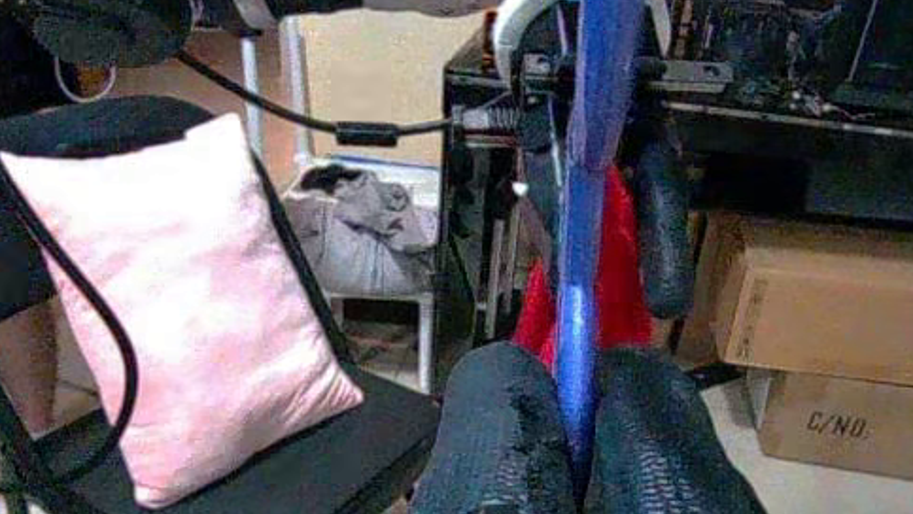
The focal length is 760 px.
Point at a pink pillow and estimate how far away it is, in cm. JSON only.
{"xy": [165, 223], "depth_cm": 80.7}
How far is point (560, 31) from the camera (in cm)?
26.9
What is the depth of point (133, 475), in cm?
79.2
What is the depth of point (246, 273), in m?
0.844
